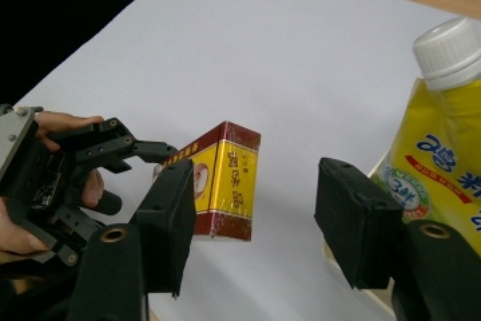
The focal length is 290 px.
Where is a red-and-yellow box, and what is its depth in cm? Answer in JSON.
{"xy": [221, 151], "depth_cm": 15.2}
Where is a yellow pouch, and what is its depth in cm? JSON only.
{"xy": [445, 170], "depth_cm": 15.4}
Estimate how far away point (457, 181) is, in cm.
15.0
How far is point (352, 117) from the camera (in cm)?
34.3
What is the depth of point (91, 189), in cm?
25.2
